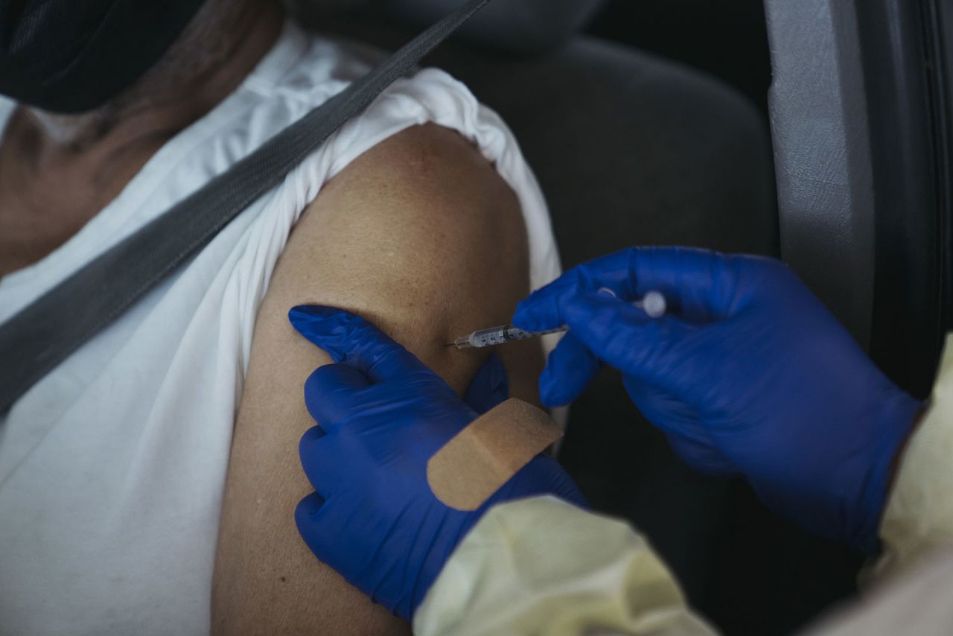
Would you say the blue nitrile glove seen at (735,377) is wider than 0.041 m?
[A] No
[B] Yes
B
What distance separates the beige adhesive bandage seen at (489,453) from the camera?
[A] 0.466 m
[B] 0.871 m
A
How far would I have to move to get from the blue nitrile glove seen at (735,377) to the beige adhesive bandage seen at (489,453) in a straight line?
[A] 0.062 m
[B] 0.115 m
[C] 0.033 m
[D] 0.018 m
B
